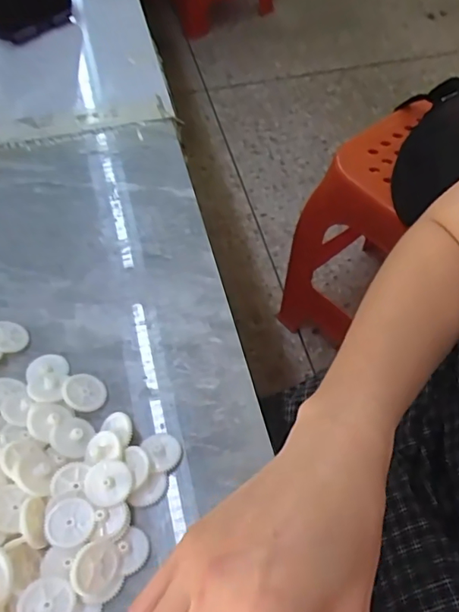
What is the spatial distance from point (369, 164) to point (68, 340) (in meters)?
0.629

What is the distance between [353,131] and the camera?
5.463 ft

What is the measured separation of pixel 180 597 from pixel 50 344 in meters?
0.174

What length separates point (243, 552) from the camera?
17.3 cm

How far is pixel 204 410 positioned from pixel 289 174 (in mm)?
1343

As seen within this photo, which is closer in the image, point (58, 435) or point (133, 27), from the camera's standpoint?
point (58, 435)

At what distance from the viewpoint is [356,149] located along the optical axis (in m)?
0.810

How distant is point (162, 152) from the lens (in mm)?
392

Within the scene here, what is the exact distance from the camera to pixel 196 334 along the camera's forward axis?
30.0cm

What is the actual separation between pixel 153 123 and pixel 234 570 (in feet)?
1.128

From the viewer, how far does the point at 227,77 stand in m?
1.888

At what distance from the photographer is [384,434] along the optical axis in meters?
0.213

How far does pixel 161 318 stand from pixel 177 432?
75 mm

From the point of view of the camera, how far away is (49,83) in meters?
0.450

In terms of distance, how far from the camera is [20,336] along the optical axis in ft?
1.000

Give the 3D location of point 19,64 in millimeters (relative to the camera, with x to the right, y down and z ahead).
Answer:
(-172, -202, 465)

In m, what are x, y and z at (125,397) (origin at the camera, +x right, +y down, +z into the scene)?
(-0.055, 0.052, 0.282)

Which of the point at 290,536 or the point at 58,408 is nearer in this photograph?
the point at 290,536

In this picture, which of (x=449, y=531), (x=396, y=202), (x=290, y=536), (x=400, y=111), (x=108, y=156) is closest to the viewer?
(x=290, y=536)

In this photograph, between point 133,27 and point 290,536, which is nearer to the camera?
point 290,536

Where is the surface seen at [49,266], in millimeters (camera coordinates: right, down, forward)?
(-111, -23, 339)

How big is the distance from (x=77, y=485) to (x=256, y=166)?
142.0cm

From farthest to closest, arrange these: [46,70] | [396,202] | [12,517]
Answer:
[396,202]
[46,70]
[12,517]
